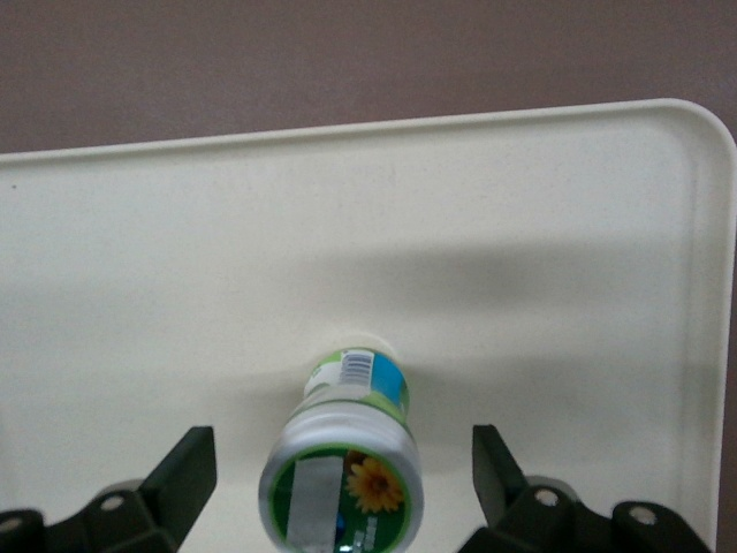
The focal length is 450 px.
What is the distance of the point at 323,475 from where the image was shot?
140 millimetres

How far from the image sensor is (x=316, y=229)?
21.2cm

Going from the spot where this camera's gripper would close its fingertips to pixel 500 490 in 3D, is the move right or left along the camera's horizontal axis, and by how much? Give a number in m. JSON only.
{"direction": "right", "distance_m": 0.040}

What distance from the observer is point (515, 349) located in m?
0.22

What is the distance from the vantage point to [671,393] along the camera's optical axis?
22.0 centimetres

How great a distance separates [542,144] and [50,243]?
0.793 ft

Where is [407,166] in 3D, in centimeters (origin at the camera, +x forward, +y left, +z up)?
(20.6, -1.5, 5.1)

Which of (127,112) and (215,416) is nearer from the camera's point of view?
(127,112)

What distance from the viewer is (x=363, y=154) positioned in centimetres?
20.6

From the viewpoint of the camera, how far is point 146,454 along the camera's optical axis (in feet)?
0.77

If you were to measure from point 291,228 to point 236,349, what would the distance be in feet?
0.22

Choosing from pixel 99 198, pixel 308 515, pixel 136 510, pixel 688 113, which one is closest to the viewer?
pixel 136 510

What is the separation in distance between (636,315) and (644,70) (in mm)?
113

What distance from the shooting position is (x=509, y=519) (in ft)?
0.29

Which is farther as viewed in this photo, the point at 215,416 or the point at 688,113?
the point at 215,416

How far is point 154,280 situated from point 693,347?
26.6 centimetres

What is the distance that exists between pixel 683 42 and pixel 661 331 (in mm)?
132

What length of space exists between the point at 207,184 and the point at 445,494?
0.20 metres

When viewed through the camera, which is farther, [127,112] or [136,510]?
[127,112]

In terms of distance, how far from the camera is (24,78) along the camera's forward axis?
8.11 inches

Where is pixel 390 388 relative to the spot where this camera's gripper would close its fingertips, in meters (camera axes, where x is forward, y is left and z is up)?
(0.036, -0.017, 0.005)

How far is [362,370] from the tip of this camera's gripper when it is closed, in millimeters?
43

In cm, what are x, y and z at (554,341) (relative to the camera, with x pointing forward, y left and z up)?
(21.8, -8.9, -3.2)

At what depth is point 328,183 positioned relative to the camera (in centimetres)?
20.8

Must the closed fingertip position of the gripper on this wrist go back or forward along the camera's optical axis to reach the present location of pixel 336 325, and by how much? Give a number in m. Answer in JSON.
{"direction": "forward", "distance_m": 0.065}

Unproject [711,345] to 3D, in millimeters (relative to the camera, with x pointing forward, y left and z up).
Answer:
(211, -162, -33)

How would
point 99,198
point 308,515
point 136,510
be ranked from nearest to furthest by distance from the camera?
point 136,510
point 308,515
point 99,198
